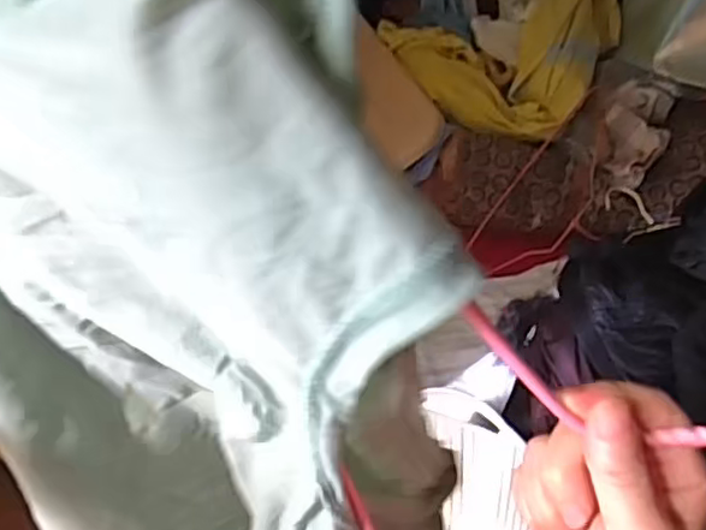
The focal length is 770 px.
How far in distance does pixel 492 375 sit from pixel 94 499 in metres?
0.96

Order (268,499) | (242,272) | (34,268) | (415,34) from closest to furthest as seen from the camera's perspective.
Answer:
(242,272) < (34,268) < (268,499) < (415,34)

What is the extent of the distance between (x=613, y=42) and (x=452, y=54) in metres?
0.31

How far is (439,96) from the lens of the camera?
4.836 ft

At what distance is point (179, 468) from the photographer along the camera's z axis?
1.285 feet

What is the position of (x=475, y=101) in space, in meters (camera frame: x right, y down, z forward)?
(0.230, -0.289, 1.453)

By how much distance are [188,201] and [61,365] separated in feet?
0.46

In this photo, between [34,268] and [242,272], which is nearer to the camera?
[242,272]

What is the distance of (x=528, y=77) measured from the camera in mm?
1413

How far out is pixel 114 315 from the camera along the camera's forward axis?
28.9cm

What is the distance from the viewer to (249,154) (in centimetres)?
21.1

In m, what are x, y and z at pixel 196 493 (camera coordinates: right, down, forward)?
(-0.082, 0.122, 0.406)

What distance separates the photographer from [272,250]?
22.5 centimetres

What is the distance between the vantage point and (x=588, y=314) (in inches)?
36.90

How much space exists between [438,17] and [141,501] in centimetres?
130.4

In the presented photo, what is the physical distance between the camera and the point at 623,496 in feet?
0.87

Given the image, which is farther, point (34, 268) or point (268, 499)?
point (268, 499)

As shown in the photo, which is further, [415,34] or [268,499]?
[415,34]

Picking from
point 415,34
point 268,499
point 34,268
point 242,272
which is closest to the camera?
point 242,272

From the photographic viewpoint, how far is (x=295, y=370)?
0.26 meters

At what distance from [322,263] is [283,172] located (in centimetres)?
2.8

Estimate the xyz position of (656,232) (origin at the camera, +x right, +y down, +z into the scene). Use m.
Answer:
(0.433, -0.046, 1.068)

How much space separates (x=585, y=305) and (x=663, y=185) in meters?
0.58
